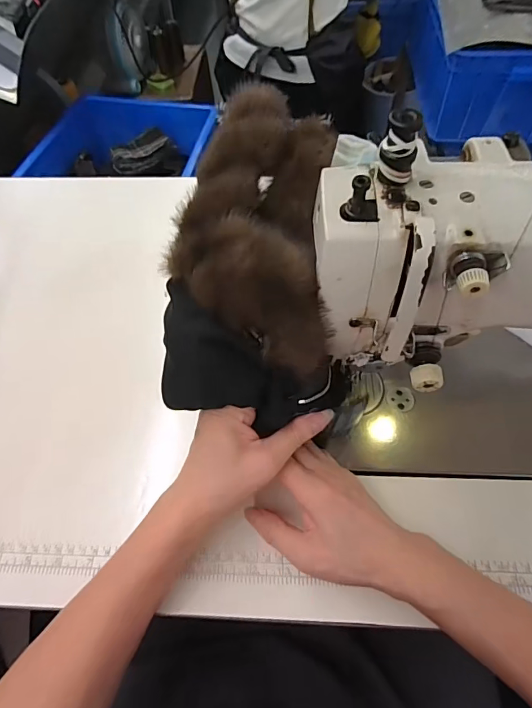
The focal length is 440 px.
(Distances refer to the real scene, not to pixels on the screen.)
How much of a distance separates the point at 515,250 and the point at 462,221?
0.031 meters

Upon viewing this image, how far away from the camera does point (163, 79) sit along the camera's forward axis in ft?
4.695

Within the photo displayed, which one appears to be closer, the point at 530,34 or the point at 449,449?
the point at 449,449

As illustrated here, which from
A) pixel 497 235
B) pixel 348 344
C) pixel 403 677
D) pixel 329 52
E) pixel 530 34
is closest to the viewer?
pixel 497 235

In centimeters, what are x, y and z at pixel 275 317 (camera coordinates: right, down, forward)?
(0.6, -2.3, 27.8)

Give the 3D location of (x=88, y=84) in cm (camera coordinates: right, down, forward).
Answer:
(-66.0, -100.4, 163.8)

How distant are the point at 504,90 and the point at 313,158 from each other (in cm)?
93.0

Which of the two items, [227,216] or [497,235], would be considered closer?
[497,235]

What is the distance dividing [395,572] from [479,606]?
0.055 m

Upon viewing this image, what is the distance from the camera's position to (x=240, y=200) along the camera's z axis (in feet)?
0.982

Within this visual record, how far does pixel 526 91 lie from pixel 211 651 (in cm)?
118.7

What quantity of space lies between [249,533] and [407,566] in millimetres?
125

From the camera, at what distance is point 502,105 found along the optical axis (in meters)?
0.995

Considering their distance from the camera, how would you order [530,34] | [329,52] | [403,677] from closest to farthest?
[403,677] < [530,34] < [329,52]

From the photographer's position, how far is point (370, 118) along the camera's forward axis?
1.650 metres

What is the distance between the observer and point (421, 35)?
46.99 inches

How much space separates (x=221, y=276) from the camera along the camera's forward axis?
28.8 cm

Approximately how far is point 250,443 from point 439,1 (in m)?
1.162

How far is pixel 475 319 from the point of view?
0.921ft

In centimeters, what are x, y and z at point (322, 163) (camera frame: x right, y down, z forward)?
(3.9, -13.3, 31.0)

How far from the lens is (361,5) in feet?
4.464

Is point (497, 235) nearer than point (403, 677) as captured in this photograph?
Yes

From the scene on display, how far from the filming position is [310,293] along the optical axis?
27.7 centimetres
